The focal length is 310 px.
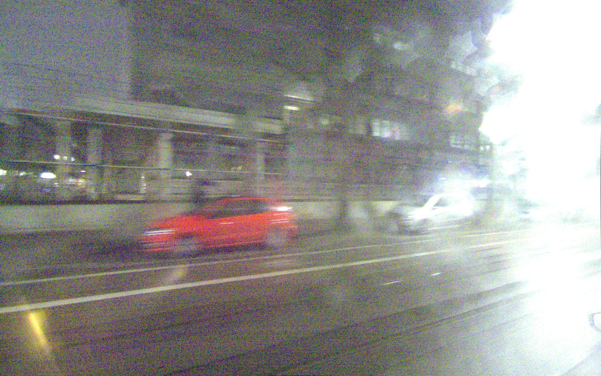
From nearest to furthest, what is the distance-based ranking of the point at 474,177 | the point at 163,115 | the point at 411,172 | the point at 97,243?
the point at 97,243 < the point at 163,115 < the point at 411,172 < the point at 474,177

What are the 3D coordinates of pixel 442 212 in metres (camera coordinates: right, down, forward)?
(5.74, 0.89, 12.63)

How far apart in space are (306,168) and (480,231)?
1353cm

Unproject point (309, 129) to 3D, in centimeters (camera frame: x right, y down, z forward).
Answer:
(52, -444, 2362)

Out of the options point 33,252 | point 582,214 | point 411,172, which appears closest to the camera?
point 33,252

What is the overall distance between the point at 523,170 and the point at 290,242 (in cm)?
4385

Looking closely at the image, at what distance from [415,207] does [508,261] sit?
5.50 metres

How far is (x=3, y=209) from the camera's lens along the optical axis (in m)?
9.31

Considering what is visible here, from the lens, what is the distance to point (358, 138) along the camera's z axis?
28190 millimetres

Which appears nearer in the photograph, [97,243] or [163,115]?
[97,243]

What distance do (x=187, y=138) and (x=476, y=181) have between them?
33611 mm

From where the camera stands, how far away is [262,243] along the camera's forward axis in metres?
8.77

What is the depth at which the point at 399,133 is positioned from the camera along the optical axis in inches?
1214

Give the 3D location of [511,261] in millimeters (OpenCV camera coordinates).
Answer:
(4554, 1480, 6717)

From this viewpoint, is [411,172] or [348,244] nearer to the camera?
[348,244]

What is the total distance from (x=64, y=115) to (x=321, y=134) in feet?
56.9

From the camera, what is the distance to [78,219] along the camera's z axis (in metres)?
10.3

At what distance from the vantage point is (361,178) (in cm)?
2861

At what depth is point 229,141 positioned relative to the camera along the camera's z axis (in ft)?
73.4

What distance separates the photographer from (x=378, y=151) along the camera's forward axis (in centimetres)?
2959

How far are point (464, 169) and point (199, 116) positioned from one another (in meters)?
31.8

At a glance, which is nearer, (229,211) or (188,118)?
(229,211)

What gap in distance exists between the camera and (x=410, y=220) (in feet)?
38.8
